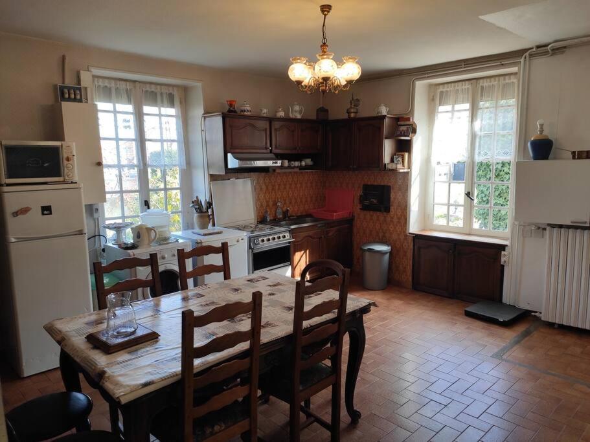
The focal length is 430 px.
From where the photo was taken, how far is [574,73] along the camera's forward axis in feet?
13.2

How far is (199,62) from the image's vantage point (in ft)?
15.2

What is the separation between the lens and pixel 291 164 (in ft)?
17.8

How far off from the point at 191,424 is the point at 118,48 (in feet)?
11.6

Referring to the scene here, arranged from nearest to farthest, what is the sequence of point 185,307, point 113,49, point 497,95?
point 185,307
point 113,49
point 497,95

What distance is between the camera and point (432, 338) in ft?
13.2

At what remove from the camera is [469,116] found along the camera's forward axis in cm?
508

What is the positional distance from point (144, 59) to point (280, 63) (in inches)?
56.4

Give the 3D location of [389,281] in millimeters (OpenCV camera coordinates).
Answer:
(1274, 820, 5746)

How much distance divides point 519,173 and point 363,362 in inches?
94.8

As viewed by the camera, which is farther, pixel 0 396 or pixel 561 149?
pixel 561 149

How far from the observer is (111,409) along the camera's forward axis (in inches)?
96.7

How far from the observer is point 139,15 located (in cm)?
310

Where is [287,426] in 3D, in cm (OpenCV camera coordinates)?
(-5, 131, 271)

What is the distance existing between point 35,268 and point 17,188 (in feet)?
2.06

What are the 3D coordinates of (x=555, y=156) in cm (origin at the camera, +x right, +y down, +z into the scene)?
(256, -64, 419)

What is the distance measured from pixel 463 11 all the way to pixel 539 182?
6.18 feet

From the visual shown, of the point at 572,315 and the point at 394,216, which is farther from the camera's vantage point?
the point at 394,216

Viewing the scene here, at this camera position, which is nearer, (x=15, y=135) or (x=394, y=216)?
(x=15, y=135)

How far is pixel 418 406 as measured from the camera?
9.61ft

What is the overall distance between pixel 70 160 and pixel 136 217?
1275 mm

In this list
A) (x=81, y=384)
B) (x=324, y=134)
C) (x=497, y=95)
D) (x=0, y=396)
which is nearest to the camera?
(x=0, y=396)

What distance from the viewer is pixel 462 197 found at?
5.27 meters
